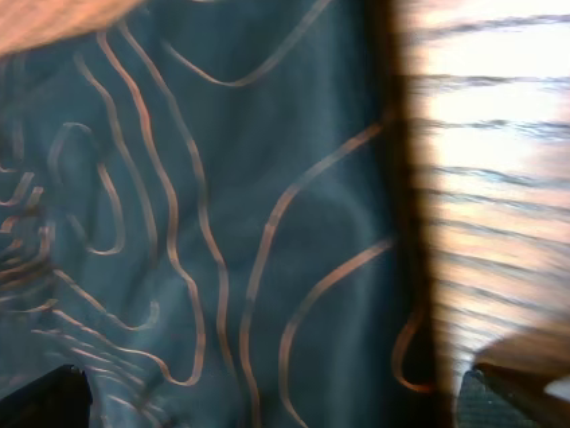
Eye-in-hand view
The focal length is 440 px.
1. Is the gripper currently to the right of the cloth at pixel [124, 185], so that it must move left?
Yes.
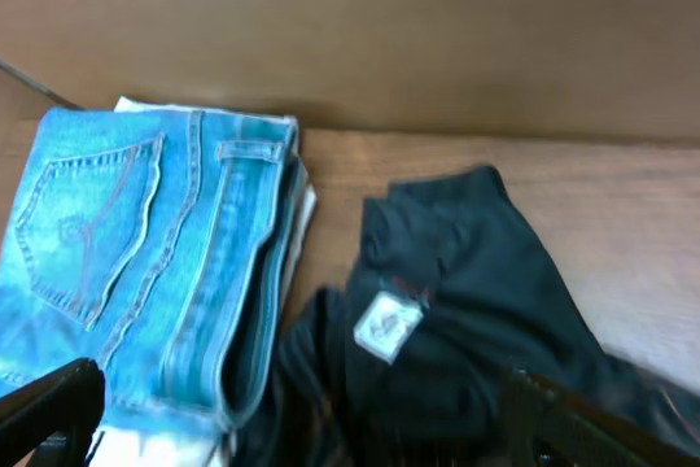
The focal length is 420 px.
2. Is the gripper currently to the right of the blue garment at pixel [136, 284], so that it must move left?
Yes.
